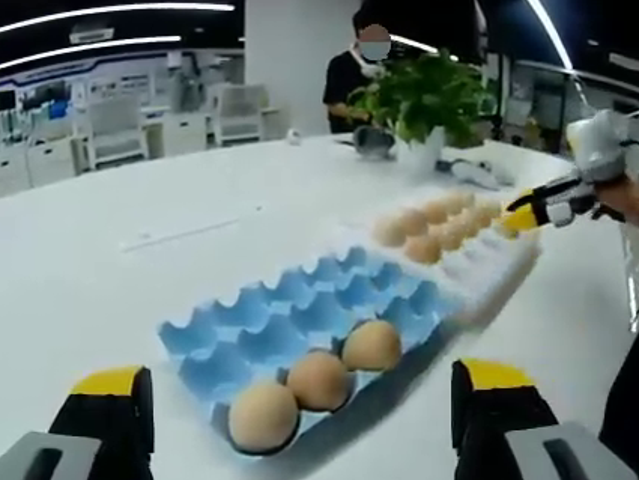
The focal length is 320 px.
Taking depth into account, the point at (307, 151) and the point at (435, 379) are 34.7 in apart.
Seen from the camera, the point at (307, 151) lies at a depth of 39.5 in.
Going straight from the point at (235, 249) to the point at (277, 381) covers 10.1 in.
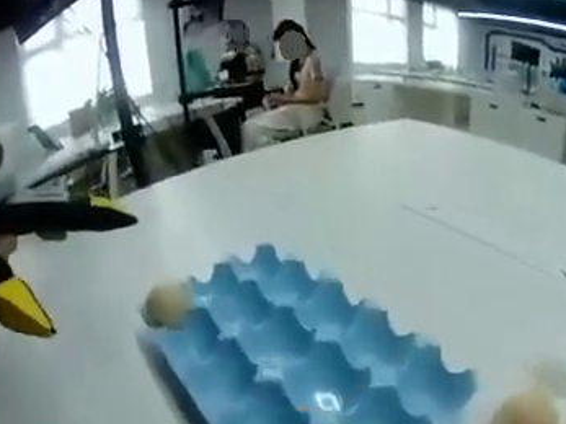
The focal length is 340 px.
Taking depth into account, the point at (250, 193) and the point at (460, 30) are 275.4 in apart.
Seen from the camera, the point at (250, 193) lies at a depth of 22.1 in.
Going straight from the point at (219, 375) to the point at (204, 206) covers 14.1 in.
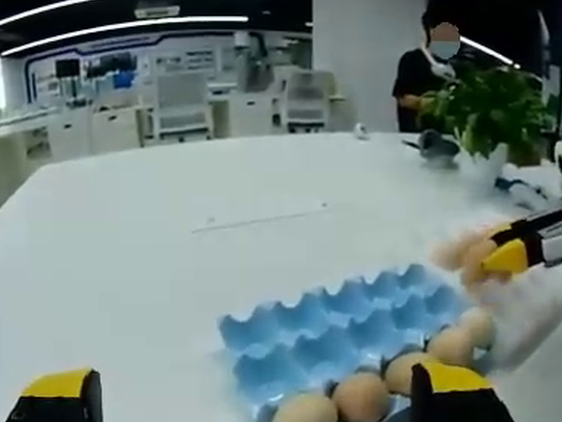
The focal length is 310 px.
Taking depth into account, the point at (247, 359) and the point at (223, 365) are 1.6 in apart.
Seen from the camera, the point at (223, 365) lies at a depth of 9.5 in.
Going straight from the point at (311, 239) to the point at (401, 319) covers 7.7 in.
